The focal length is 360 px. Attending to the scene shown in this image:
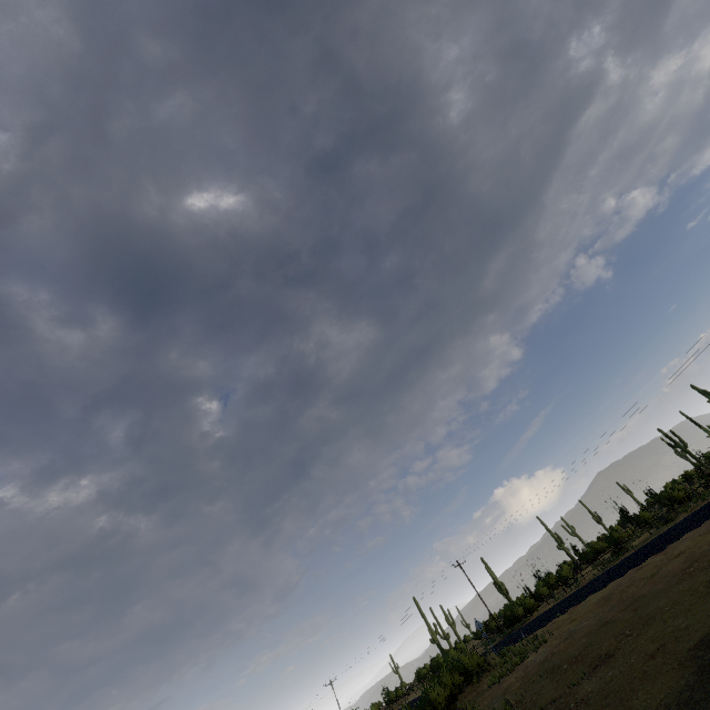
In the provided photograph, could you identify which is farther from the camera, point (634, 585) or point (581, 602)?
point (581, 602)

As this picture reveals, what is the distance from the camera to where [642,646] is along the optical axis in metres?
10.9

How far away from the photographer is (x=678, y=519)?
27609 millimetres

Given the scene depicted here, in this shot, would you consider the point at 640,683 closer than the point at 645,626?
Yes

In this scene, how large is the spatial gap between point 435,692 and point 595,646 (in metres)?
12.3

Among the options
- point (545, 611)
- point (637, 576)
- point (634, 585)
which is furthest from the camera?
point (545, 611)

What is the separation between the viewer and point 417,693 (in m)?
49.3

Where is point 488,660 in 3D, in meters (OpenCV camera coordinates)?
(8.77, 20.04, 23.28)

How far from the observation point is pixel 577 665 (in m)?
13.5

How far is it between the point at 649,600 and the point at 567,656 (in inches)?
168

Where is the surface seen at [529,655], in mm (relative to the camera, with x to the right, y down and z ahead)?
(9905, 17012, 20125)

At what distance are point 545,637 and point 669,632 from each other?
554 inches

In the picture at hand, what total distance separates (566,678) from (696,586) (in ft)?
18.7

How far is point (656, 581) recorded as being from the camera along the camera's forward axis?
15914 millimetres

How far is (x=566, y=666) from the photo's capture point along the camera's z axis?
14.5 metres

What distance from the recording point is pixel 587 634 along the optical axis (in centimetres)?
1631

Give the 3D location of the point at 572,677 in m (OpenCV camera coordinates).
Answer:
(7.86, 11.62, 12.80)

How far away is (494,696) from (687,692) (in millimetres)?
15013

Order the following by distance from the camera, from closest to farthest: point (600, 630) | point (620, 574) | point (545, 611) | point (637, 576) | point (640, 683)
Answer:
point (640, 683) < point (600, 630) < point (637, 576) < point (620, 574) < point (545, 611)

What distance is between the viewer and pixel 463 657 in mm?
23453

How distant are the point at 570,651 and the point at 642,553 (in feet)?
42.8

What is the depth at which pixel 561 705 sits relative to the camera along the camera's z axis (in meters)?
11.2

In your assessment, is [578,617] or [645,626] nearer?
[645,626]
